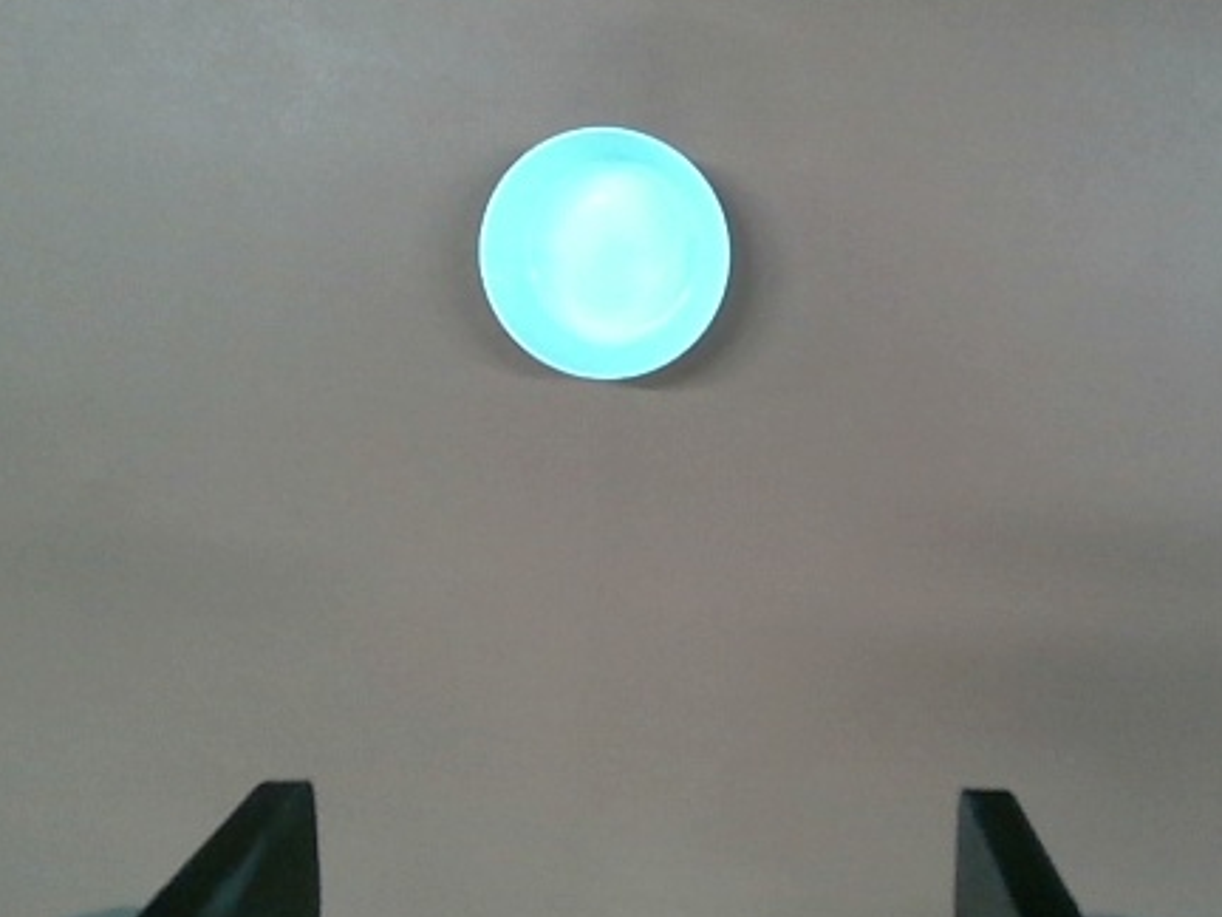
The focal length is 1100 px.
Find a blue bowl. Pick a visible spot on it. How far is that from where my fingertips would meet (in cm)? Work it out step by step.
Where the fingertips would meet: at (647, 813), depth ≈ 16.4 cm
Blue bowl: at (606, 256), depth ≈ 56.0 cm
Ahead = object depth - fingertip depth = 56.0 - 16.4 = 39.6 cm
Right of the fingertips ≈ -4.7 cm
Down from the fingertips ≈ -14.1 cm
Distance = √(ahead² + right² + down²) = √(39.6² + (-4.7)² + (-14.1)²) = 42.3 cm
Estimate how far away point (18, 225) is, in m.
0.570
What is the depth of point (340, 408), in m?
0.583
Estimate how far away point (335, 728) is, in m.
0.612
